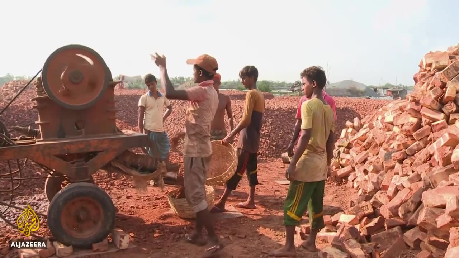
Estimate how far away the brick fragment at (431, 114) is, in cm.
528.1
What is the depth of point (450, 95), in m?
5.227
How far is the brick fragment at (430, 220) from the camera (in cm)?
365.6
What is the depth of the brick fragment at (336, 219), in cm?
463.3
